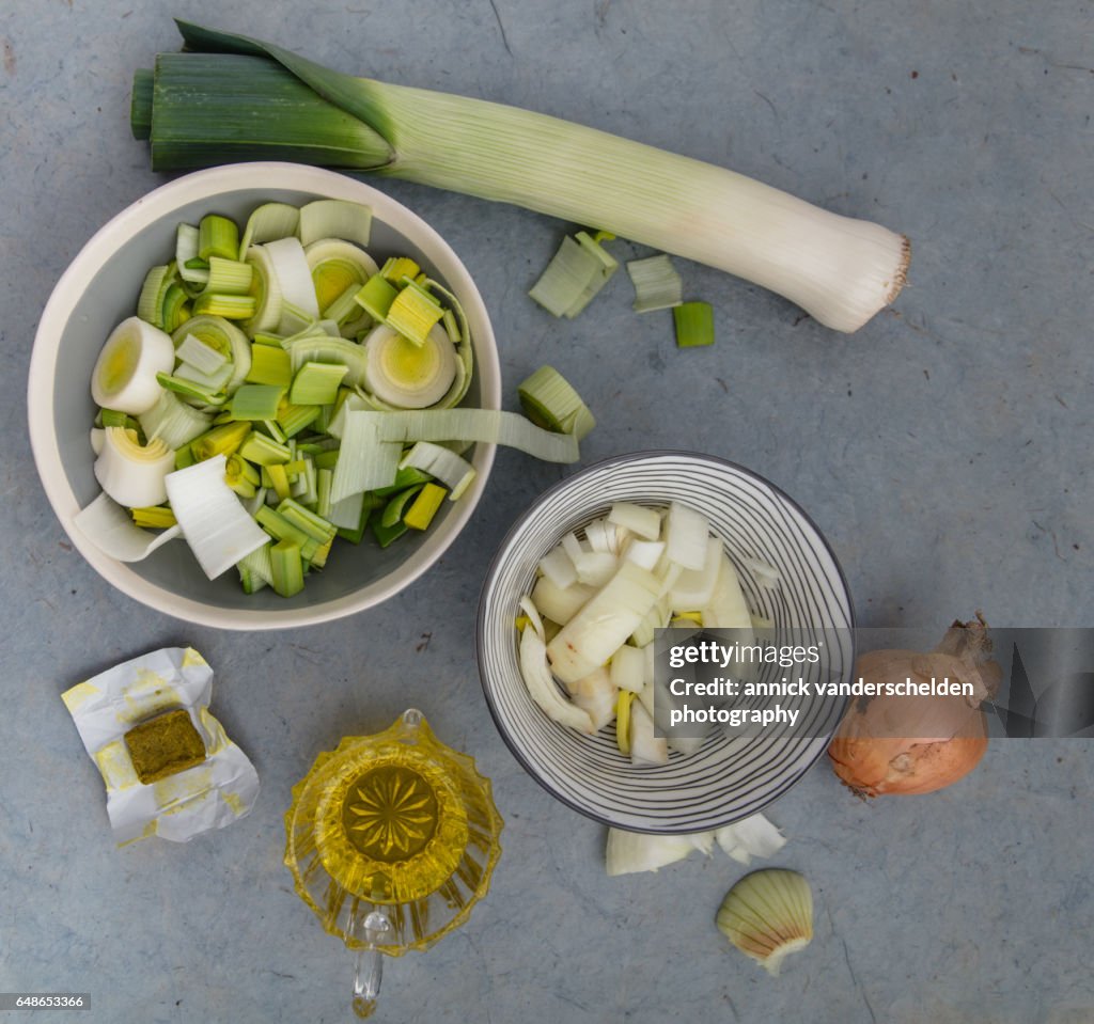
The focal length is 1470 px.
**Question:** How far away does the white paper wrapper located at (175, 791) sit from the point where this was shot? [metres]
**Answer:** 0.615 metres

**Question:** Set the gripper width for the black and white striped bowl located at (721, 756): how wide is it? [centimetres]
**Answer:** 14.6 centimetres

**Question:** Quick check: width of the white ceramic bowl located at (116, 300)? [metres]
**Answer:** 0.179 metres

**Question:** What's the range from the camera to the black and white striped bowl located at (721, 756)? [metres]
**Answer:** 0.579 metres

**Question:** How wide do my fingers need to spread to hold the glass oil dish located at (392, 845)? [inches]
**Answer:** 3.4 inches

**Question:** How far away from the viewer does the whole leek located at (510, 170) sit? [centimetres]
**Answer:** 60.1 centimetres

